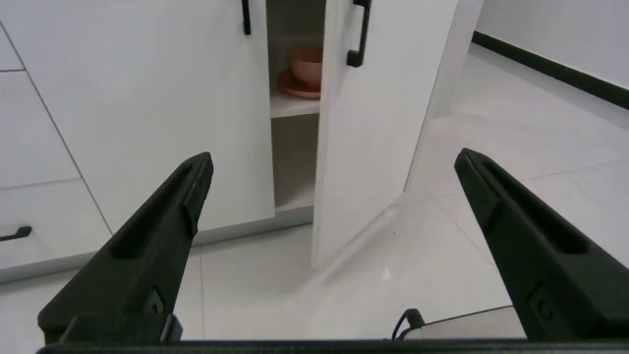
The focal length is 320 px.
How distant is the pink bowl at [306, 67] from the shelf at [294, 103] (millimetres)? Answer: 86 mm
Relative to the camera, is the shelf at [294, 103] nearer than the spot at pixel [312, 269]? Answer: Yes
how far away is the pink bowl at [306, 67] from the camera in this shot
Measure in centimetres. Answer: 70.8 cm from the camera.
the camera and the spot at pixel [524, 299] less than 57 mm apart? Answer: No
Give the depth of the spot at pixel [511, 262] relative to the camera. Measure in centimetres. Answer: The spot at pixel [511, 262] sits about 9.5 cm away.
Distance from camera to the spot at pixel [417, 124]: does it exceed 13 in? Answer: Yes
